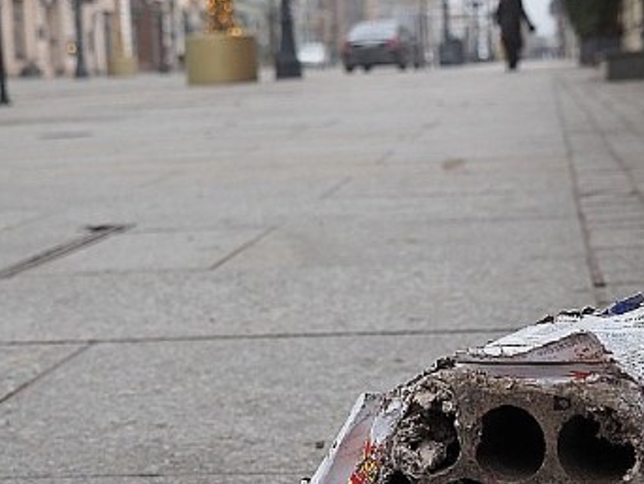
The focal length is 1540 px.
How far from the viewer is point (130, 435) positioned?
2.53m

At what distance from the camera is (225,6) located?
95.7ft

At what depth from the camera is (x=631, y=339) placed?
4.12 feet

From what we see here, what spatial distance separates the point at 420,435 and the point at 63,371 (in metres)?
1.96

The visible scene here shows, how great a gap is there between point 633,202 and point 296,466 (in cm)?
351

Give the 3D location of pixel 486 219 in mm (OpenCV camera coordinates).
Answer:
(558, -76, 5206)

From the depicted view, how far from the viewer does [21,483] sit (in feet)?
7.45

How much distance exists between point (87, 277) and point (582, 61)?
29.1 metres

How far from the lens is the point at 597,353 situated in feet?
3.88

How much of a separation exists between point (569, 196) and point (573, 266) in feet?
6.25

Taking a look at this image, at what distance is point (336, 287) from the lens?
3.92 metres

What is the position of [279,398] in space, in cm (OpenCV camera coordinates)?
(-7, 28, 273)

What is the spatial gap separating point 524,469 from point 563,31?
230 ft

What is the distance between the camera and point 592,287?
144 inches

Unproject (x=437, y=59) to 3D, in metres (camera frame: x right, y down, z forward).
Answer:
(4.19, -6.57, 55.93)

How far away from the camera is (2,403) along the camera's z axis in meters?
2.80

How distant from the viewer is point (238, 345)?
3.24m

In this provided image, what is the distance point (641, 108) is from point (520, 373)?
11.9 meters
